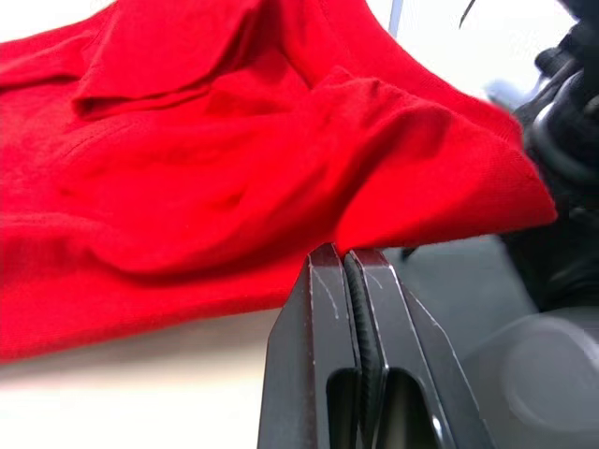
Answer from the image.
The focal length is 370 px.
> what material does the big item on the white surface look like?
Soft woven or knit fabric
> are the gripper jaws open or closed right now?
Closed, or nearly closed
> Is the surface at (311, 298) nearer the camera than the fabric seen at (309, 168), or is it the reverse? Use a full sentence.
Of the surface at (311, 298) and the fabric seen at (309, 168), the lower depth value goes to the surface at (311, 298).
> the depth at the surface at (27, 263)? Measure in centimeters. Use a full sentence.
The surface at (27, 263) lies at roughly 12.6 cm from the camera.
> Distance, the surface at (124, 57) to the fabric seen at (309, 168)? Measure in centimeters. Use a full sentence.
The surface at (124, 57) and the fabric seen at (309, 168) sit about 14.6 cm from each other.
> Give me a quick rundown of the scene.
A dark gripper is at the bottom of the view, with its tips at the edge of a rumpled red cloth. The cloth lies across a white surface, with part of it lifted near the gripper. Blurry black and grey objects are in the background on the right.
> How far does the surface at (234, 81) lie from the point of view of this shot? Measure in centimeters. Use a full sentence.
The photo places the surface at (234, 81) at a depth of 18.2 cm.
